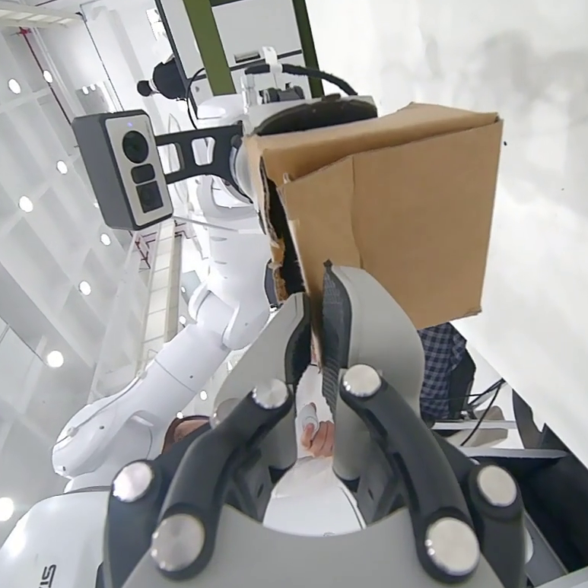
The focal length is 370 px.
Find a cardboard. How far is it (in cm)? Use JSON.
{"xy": [393, 198], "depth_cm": 12.7}
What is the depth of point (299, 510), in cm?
42.7
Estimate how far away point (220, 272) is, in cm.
46.0
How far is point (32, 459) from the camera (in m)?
3.809
